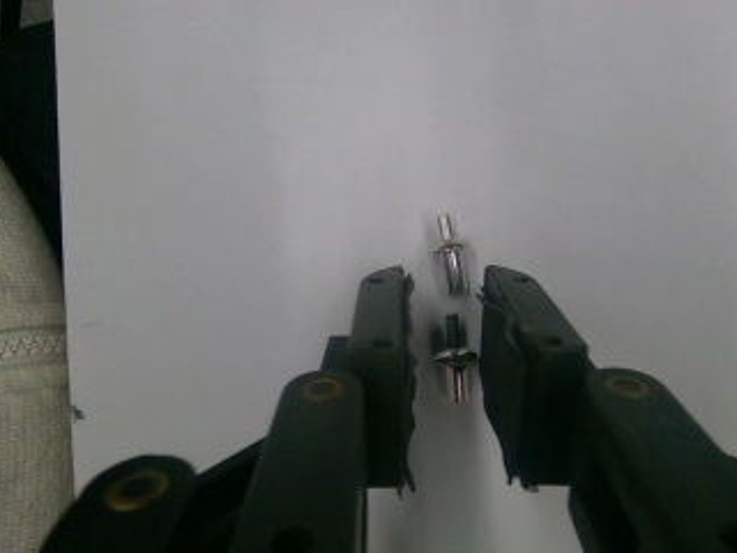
Let me know the depth of the small shiny metal pin located at 452,332. Give it in cm. Roughly is fine. Number only.
11

Give me the depth of point 203,319. Give it in cm. Roughly is fine. Number only.
12

Tell me whether point 634,404 is closer to the camera than point 703,399. Return a boolean.
True

How far is point 125,111 from me, looking through this camera, in cm? Roughly is fine. Number only.
12

Find the distance between point 141,312 and the camera. Give it in cm. Roughly is fine. Number only.
12

